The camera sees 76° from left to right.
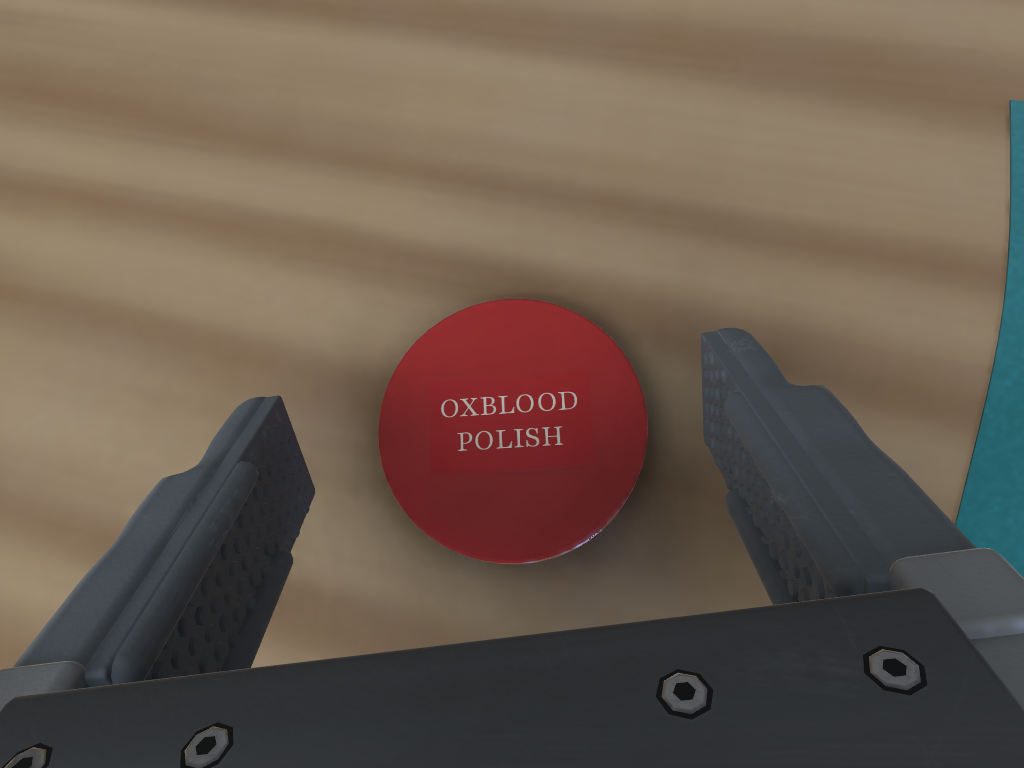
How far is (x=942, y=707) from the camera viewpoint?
52 mm

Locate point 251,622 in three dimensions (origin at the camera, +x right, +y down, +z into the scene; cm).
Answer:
(-4.7, 4.3, 11.9)

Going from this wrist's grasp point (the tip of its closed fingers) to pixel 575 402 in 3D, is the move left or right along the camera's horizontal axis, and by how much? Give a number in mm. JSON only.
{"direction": "right", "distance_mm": 21}

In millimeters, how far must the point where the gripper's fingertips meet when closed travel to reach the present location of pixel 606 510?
41

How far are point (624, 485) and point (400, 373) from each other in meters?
0.069

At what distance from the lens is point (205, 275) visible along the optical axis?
21.4 cm

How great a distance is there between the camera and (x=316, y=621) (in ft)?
0.586

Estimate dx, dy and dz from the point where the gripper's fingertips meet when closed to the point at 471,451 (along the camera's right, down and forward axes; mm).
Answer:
(-7, 11, 24)

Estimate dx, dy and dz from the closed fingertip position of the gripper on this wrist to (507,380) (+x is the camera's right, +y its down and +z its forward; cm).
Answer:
(0.2, -0.9, 2.9)

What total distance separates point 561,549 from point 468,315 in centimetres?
7.0

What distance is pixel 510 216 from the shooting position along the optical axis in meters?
0.209

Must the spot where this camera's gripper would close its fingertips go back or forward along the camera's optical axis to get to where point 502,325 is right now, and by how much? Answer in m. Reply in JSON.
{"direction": "forward", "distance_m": 0.034}

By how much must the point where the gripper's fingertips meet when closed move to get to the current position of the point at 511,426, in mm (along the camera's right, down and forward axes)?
(3, 4, 25)

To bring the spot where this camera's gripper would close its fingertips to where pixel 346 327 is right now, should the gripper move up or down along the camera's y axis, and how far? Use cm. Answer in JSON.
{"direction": "up", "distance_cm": 2.5}

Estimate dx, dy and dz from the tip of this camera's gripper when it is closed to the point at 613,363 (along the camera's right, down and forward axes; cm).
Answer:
(3.1, -1.3, 2.7)

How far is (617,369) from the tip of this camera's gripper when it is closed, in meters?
0.043

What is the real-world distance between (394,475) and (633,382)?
0.228 feet

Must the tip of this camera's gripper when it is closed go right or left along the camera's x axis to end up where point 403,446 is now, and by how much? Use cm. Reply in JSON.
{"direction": "left", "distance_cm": 2.6}

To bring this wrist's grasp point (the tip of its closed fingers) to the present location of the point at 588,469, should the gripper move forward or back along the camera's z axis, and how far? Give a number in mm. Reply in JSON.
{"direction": "forward", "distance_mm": 19}

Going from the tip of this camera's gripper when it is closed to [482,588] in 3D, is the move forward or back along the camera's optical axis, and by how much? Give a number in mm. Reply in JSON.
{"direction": "forward", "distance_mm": 23}
